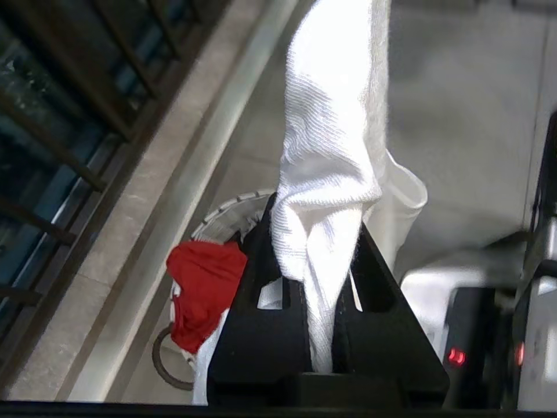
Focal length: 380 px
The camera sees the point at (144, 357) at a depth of 0.985 m.
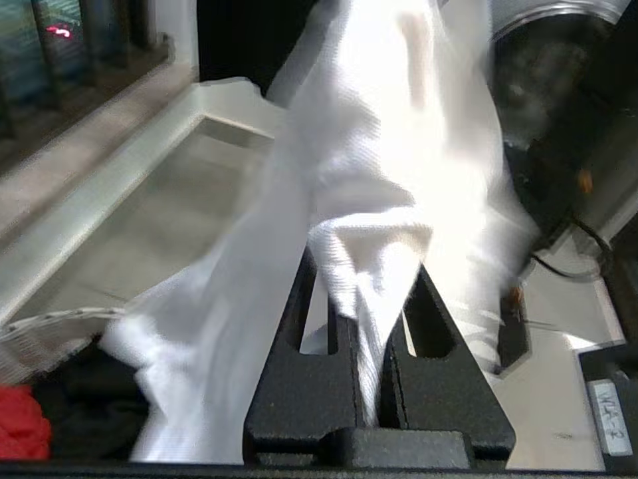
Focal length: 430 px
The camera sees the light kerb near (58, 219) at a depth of 0.929 m.
